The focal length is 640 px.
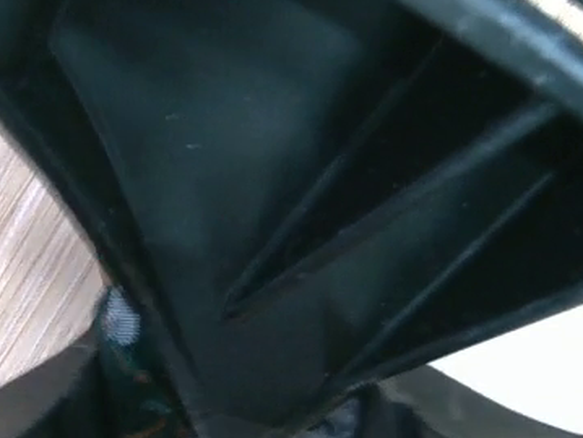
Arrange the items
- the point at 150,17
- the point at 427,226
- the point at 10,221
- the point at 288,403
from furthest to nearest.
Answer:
the point at 10,221 > the point at 288,403 > the point at 427,226 > the point at 150,17

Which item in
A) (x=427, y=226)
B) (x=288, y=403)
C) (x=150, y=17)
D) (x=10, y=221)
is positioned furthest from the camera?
(x=10, y=221)

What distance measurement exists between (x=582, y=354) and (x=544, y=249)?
0.10m

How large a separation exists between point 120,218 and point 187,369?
0.03 m

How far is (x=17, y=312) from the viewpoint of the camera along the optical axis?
5.96 inches

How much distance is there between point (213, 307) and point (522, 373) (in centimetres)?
10.2

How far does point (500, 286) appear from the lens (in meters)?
0.07

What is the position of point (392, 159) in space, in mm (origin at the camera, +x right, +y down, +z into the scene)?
(9, -6, 61)

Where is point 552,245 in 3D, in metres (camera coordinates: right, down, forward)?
(0.028, 0.003, 0.070)

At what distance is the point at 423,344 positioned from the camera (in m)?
0.08

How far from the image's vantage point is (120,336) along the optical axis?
10.8cm

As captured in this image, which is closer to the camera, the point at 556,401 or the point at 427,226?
the point at 427,226

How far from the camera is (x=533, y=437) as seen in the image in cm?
7.2

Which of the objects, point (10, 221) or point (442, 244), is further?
point (10, 221)

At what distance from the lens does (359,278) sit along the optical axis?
79 millimetres

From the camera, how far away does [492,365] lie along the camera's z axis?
154 millimetres

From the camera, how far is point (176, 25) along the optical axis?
0.05 metres

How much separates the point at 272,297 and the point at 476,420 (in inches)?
1.18

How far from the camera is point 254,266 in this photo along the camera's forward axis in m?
0.07

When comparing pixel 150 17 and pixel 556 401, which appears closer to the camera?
pixel 150 17

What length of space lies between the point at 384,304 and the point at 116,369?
0.05 meters

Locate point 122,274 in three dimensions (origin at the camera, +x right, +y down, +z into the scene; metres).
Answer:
(-0.019, 0.006, 0.069)
